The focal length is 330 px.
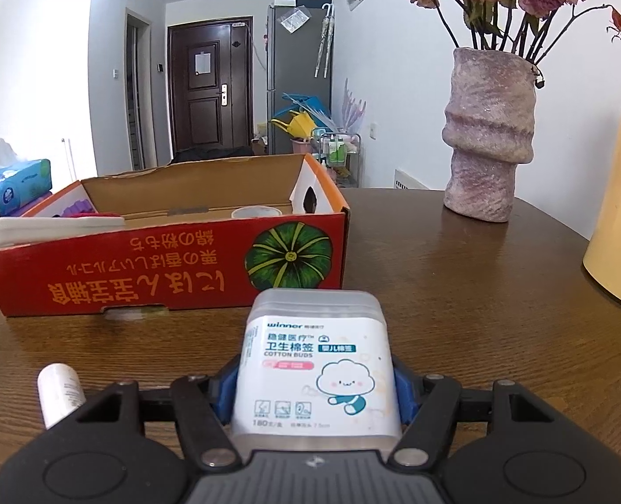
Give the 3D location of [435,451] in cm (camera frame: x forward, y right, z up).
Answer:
(5.4, 2.5, -4.0)

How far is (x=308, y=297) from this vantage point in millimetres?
137

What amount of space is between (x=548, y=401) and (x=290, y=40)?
300.3cm

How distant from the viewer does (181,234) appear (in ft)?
0.65

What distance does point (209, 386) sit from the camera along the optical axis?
0.307ft

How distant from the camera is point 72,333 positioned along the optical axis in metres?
0.20

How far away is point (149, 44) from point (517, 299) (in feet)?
14.36

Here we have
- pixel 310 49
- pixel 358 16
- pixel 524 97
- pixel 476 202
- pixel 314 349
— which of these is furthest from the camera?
pixel 310 49

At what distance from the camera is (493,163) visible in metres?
0.38

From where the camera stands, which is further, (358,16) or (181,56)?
(181,56)

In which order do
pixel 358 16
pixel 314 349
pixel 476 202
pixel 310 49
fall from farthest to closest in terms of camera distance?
1. pixel 310 49
2. pixel 358 16
3. pixel 476 202
4. pixel 314 349

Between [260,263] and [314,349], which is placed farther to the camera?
[260,263]

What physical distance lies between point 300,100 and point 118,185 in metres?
2.24

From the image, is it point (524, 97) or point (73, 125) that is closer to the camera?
point (524, 97)

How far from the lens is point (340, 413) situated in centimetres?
9.1

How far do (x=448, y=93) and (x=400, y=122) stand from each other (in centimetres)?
42.5

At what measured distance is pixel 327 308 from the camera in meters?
0.13

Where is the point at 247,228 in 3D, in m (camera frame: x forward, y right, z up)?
(0.204, -0.040, 0.015)

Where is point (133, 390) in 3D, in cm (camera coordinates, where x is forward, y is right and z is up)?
(7.5, -4.9, -3.7)

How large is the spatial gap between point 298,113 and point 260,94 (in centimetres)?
206.6

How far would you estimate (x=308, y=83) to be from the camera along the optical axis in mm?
2625

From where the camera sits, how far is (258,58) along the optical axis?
12.699ft

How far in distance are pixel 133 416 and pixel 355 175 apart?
79.93 inches
